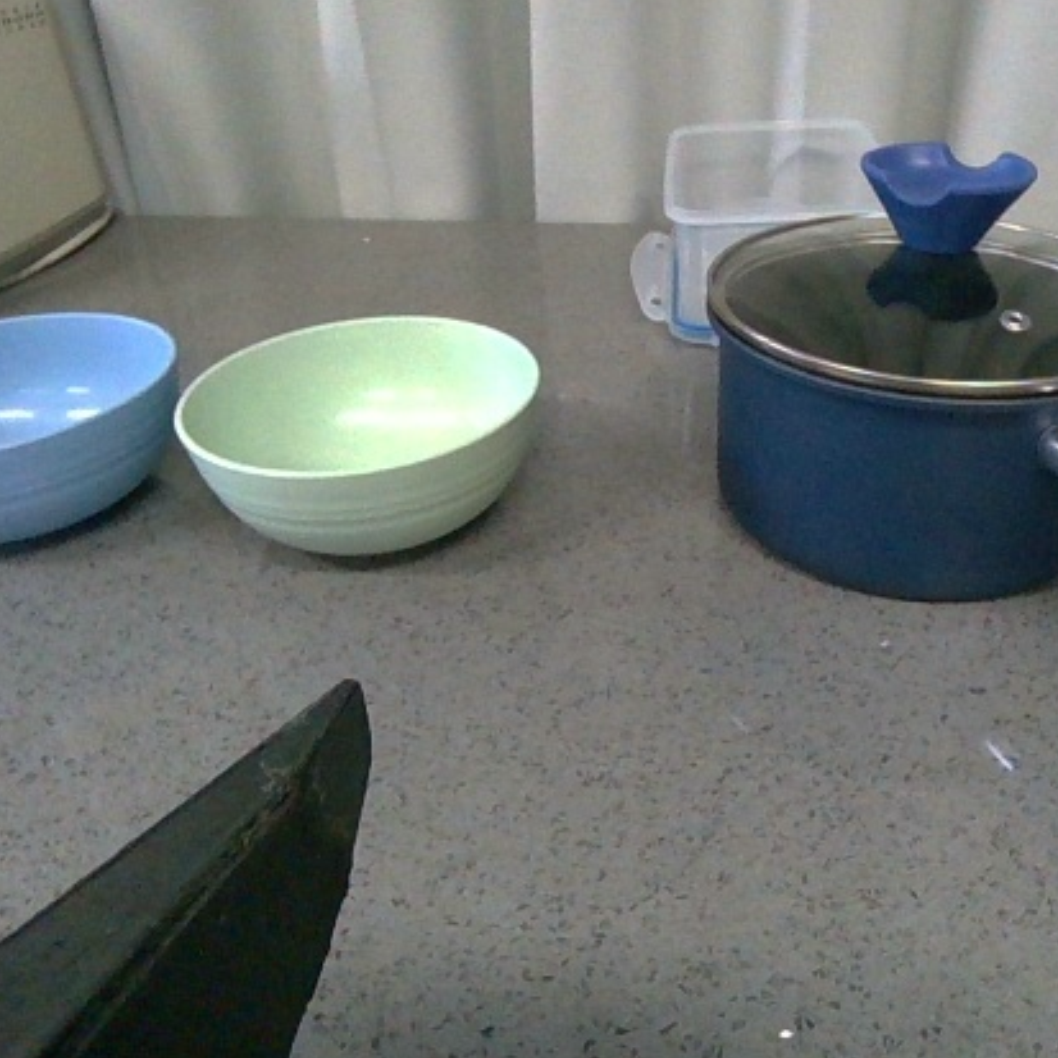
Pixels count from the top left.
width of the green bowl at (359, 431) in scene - 5 in.
